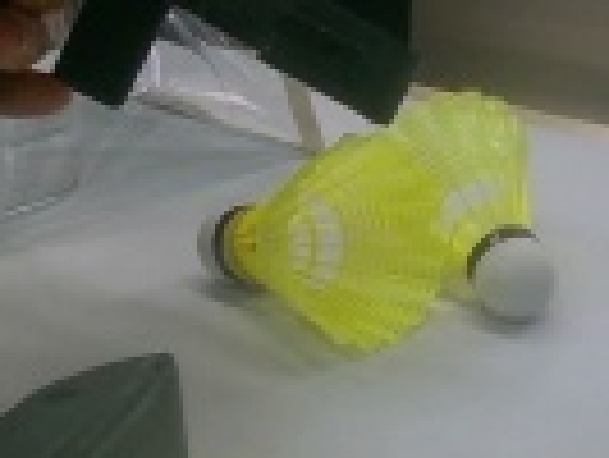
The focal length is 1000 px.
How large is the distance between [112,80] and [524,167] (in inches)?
5.47

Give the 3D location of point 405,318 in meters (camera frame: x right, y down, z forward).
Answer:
(0.033, 0.028, 0.320)

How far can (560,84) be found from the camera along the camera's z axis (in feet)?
5.656

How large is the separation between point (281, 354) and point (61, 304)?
82mm

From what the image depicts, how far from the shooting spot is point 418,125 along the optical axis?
0.346m

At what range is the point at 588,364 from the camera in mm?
290

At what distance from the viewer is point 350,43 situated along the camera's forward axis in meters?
0.283

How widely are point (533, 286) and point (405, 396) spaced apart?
60 millimetres

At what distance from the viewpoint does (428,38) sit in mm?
1903

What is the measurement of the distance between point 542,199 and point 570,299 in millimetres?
101

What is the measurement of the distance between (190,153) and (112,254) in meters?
0.116

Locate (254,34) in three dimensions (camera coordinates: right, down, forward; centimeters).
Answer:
(-1.0, -4.8, 26.2)

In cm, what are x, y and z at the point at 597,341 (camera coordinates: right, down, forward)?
(9.1, 3.5, 30.2)

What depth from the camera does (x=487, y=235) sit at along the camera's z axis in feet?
1.062

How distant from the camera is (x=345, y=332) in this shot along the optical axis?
310 millimetres

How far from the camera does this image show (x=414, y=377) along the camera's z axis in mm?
290

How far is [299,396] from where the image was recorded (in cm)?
28.5

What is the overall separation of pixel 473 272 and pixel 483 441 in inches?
3.04
